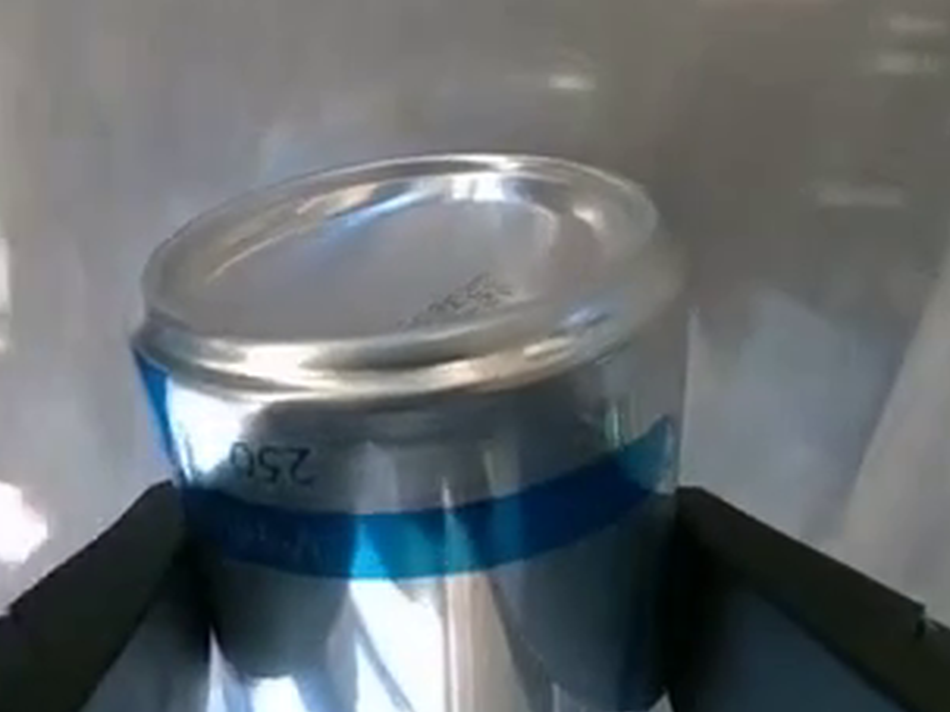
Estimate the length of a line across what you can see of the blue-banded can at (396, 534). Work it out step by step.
True size: about 4.0 cm
Opposite edges: (195, 534), (666, 534)
Size in pixels = 666 - 195 = 471 px
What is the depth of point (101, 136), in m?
0.121
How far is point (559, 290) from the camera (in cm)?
7.8
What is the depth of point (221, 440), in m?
0.079
